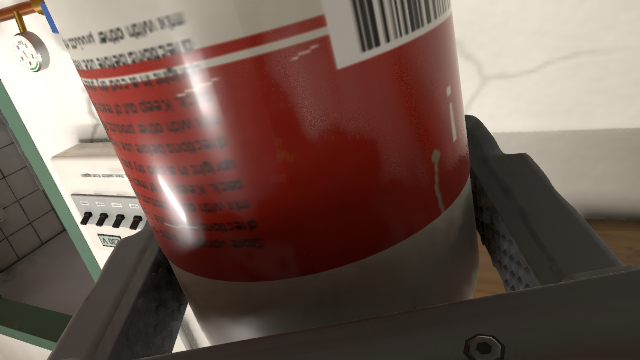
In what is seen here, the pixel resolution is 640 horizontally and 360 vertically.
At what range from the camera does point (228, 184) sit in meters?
0.08

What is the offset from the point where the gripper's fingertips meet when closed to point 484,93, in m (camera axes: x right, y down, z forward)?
(0.210, -0.109, 0.450)

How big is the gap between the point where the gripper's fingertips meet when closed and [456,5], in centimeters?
49.1

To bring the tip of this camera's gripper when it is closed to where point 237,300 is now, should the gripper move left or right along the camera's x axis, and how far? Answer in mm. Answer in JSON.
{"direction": "left", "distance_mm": 17}

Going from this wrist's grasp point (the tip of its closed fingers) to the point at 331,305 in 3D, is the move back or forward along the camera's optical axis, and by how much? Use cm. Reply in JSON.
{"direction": "back", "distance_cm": 6.2}

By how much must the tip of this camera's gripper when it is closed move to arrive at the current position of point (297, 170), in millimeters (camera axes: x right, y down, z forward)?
(-4, 0, -74)

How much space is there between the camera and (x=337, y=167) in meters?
0.08

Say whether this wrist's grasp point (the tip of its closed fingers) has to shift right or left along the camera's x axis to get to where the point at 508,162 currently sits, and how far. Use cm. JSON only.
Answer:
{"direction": "right", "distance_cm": 4.5}

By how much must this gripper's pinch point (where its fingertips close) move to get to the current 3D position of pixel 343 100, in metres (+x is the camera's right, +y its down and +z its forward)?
(0.003, -0.011, -0.077)

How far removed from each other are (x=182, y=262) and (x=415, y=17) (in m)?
0.07

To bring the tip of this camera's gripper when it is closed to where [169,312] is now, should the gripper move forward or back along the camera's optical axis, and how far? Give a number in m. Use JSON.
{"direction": "back", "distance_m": 0.035}

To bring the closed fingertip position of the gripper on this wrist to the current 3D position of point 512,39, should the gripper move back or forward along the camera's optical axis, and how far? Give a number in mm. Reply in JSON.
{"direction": "forward", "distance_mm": 404}

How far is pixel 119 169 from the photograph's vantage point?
2.940 feet

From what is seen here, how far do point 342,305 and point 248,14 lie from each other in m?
0.06

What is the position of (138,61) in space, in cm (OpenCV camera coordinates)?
(-2.8, -1.8, 7.3)

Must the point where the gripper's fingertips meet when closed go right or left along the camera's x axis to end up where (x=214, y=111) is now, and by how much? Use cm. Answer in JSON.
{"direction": "left", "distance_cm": 1.7}

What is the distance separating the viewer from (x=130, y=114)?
0.08 meters

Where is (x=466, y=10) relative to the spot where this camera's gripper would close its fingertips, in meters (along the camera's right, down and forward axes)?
(0.175, -0.202, 0.411)

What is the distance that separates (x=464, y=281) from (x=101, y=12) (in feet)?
0.29

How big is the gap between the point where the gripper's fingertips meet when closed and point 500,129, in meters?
0.52
